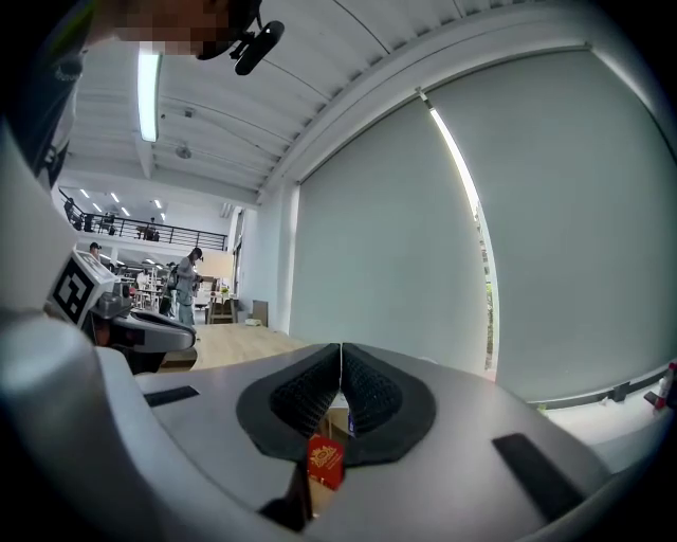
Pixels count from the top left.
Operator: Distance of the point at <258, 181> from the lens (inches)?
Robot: 90.8 in.
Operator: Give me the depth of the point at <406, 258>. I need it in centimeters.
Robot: 91.7 cm.
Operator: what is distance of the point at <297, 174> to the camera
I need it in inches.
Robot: 73.5 in.
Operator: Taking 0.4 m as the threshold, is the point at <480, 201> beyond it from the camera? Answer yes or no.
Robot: Yes.
